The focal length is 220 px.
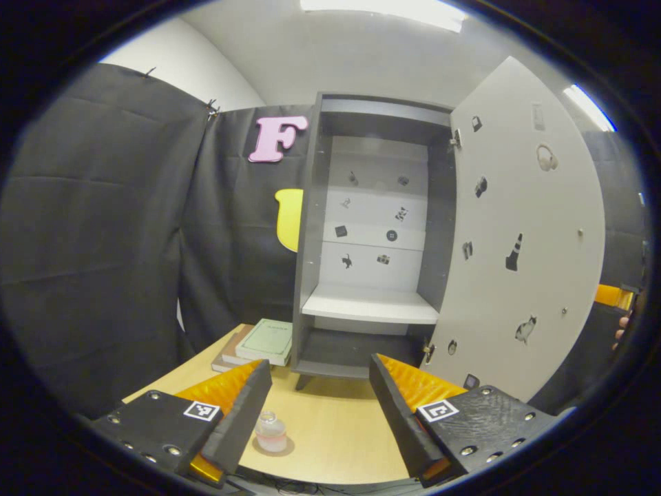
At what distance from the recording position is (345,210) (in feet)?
2.50

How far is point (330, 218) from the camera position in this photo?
2.523 feet

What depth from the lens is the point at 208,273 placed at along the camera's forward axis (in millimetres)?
984

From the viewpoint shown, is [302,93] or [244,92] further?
[302,93]

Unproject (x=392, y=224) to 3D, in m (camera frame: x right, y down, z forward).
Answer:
(0.220, -0.095, 0.749)

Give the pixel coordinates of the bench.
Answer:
(335,434)

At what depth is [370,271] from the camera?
76.9 centimetres

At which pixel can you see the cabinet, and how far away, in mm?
(373, 234), 758 mm

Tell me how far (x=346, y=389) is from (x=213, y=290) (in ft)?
2.69

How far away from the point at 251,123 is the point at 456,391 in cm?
133.2

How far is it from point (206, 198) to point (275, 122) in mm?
579

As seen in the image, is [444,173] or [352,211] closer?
[444,173]

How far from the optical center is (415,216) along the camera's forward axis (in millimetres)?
739

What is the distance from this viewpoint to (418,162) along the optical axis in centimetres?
72.0

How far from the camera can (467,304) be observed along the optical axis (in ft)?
1.18

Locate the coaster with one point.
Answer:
(287,449)

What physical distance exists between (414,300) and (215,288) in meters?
0.92

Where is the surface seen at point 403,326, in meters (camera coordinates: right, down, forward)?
(0.279, 0.338, 0.755)

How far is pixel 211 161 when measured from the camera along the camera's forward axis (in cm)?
95.0

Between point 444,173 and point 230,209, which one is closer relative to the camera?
point 444,173
